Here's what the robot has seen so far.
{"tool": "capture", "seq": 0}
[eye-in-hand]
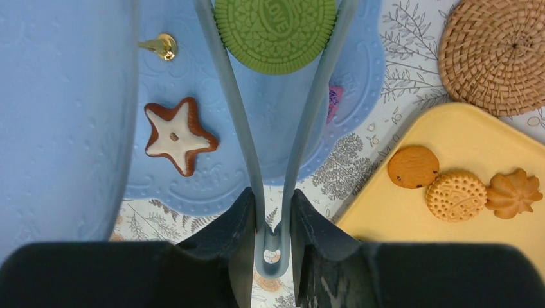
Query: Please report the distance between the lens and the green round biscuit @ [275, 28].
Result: Approx. 9.9 cm
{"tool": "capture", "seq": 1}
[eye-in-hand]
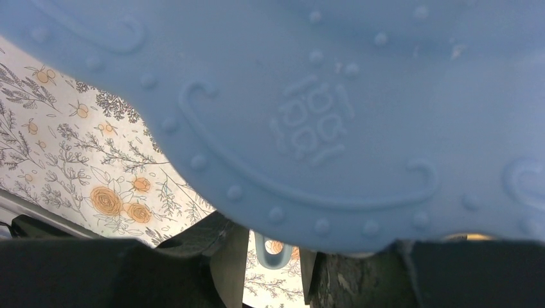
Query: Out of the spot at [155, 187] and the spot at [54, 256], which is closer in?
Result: The spot at [54, 256]
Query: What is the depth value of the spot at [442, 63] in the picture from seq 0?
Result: Approx. 22.2 cm
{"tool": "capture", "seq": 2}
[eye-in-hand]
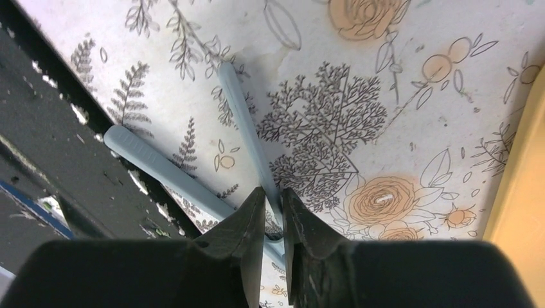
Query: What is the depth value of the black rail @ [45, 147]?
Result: Approx. 12.9 cm
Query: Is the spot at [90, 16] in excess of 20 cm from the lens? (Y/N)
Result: N
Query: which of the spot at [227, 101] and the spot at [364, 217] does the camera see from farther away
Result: The spot at [364, 217]
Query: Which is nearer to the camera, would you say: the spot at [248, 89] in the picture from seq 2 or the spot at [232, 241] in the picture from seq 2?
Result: The spot at [232, 241] in the picture from seq 2
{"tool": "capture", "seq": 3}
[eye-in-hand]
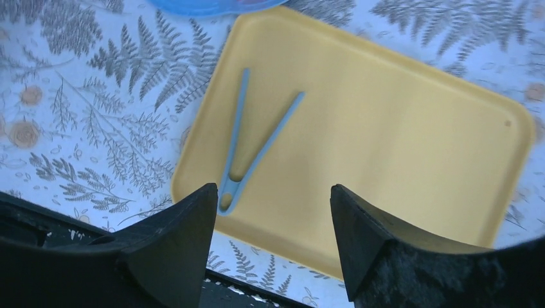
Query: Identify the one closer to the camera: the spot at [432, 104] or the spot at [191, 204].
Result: The spot at [191, 204]
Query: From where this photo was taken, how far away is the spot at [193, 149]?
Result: Approx. 27.4 cm
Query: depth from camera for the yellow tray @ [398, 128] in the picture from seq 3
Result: Approx. 27.3 cm
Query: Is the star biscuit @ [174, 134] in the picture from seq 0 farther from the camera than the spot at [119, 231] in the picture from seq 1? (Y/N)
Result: N
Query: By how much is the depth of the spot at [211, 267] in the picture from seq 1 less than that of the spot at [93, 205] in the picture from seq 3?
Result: 21.6 cm
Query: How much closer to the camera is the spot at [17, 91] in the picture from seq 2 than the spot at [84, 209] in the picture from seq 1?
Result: 21.5 cm
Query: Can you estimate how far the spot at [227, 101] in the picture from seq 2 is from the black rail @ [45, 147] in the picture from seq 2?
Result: Approx. 9.1 cm
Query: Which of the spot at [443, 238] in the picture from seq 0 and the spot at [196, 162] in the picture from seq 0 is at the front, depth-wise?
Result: The spot at [196, 162] in the picture from seq 0
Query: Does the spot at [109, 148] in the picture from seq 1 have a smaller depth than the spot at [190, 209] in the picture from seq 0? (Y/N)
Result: N
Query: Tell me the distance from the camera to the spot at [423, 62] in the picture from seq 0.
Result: Approx. 22.7 cm
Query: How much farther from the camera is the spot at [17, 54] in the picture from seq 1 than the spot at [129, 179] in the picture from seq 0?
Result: 7.9 cm
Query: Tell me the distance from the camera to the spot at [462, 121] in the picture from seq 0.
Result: Approx. 23.3 cm
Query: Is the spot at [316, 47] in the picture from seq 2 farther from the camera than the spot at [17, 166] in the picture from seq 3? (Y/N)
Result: N
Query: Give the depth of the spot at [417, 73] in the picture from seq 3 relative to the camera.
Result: Approx. 27.4 cm
